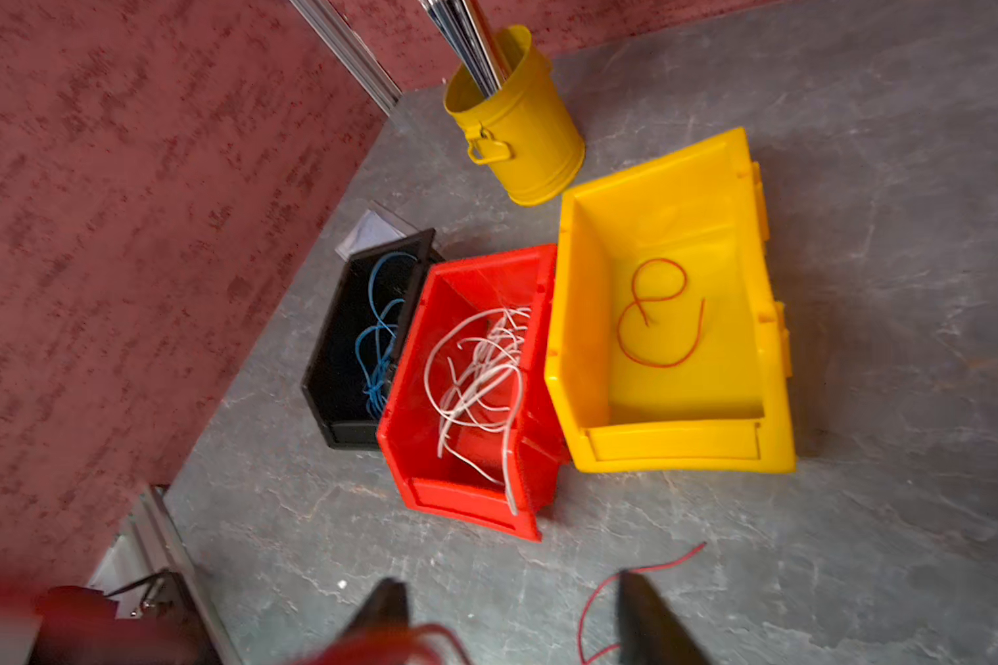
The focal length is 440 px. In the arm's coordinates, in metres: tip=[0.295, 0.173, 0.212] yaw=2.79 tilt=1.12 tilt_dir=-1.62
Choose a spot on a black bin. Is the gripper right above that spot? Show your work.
Black bin: pixel (331, 379)
Going straight down, the gripper lands at: (705, 637)
Error right in the image ~ -0.286 m
Error up in the image ~ 0.200 m
Image right, in the arm's axes = (cos(yaw), sin(yaw)) = (cos(2.79), sin(2.79)) = (-0.939, 0.344)
Image up, in the arm's axes = (-sin(yaw), cos(yaw)) = (-0.344, -0.939)
Move = error right * image right + error up * image up = -0.286 * (-0.939, 0.344) + 0.200 * (-0.344, -0.939) = (0.200, -0.286) m
New position = tip + move = (0.295, 0.173) + (0.200, -0.286) = (0.495, -0.113) m
Length of the move = sqrt(0.200**2 + (-0.286)**2) = 0.349 m
Lined up (within 0.02 m)? 0.349 >= 0.02, so no
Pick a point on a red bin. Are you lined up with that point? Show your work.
Red bin: pixel (471, 286)
Going straight down, the gripper lands at: (705, 637)
Error right in the image ~ -0.122 m
Error up in the image ~ 0.236 m
Image right, in the arm's axes = (cos(yaw), sin(yaw)) = (cos(2.79), sin(2.79)) = (-0.939, 0.344)
Image up, in the arm's axes = (-sin(yaw), cos(yaw)) = (-0.344, -0.939)
Move = error right * image right + error up * image up = -0.122 * (-0.939, 0.344) + 0.236 * (-0.344, -0.939) = (0.033, -0.264) m
New position = tip + move = (0.295, 0.173) + (0.033, -0.264) = (0.328, -0.091) m
Length of the move = sqrt(0.033**2 + (-0.264)**2) = 0.266 m
Lined up (within 0.02 m)? 0.266 >= 0.02, so no
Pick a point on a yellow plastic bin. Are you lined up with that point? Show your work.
Yellow plastic bin: pixel (612, 239)
Going straight down, the gripper lands at: (705, 637)
Error right in the image ~ -0.006 m
Error up in the image ~ 0.248 m
Image right, in the arm's axes = (cos(yaw), sin(yaw)) = (cos(2.79), sin(2.79)) = (-0.939, 0.344)
Image up, in the arm's axes = (-sin(yaw), cos(yaw)) = (-0.344, -0.939)
Move = error right * image right + error up * image up = -0.006 * (-0.939, 0.344) + 0.248 * (-0.344, -0.939) = (-0.080, -0.235) m
New position = tip + move = (0.295, 0.173) + (-0.080, -0.235) = (0.215, -0.062) m
Length of the move = sqrt((-0.080)**2 + (-0.235)**2) = 0.248 m
Lined up (within 0.02 m)? 0.248 >= 0.02, so no
